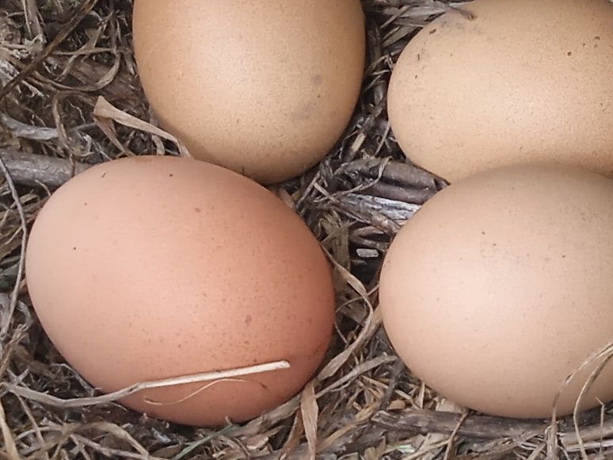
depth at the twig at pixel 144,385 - 258mm.
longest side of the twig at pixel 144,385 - 53mm.
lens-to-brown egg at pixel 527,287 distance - 252mm.
